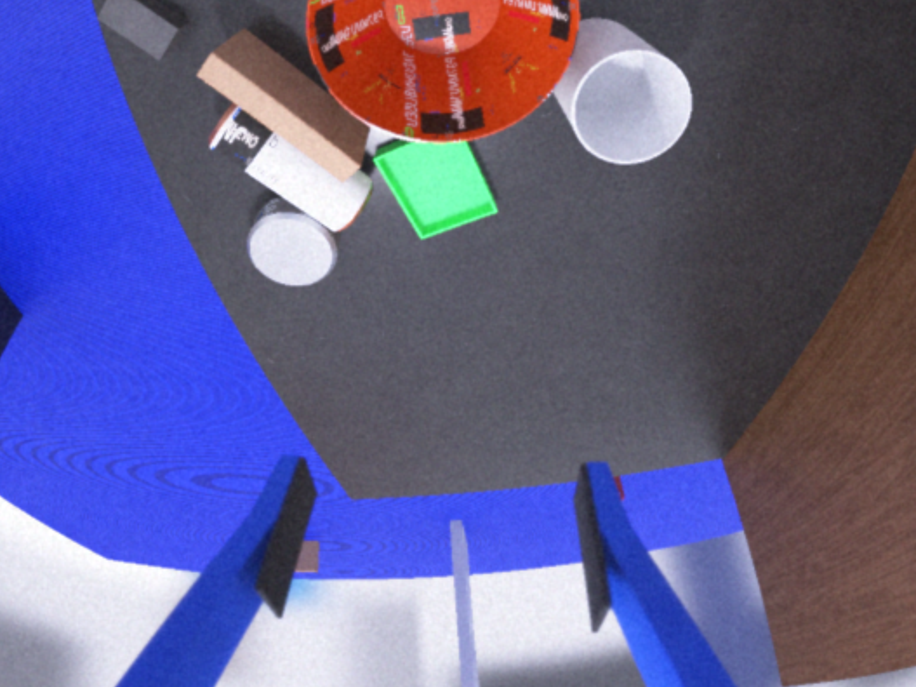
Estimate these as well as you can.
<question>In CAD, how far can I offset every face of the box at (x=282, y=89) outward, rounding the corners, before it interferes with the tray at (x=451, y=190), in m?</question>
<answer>0.017</answer>
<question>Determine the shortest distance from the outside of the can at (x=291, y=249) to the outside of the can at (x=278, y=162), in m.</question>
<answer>0.005</answer>
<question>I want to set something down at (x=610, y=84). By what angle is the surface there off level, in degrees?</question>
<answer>0</answer>
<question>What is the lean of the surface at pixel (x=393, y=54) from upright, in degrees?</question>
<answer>24</answer>
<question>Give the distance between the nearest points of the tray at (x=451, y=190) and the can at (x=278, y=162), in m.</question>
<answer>0.010</answer>
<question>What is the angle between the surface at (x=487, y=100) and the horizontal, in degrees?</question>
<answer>66</answer>
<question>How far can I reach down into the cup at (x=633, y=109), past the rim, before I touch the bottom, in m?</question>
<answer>0.087</answer>
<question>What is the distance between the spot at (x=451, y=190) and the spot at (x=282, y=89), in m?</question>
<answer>0.173</answer>
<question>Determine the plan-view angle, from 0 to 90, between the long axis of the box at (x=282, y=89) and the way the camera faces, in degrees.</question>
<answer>40</answer>
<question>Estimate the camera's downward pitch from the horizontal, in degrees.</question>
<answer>40</answer>
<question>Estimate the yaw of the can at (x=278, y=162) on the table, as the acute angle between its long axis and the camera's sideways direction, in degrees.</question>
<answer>46</answer>
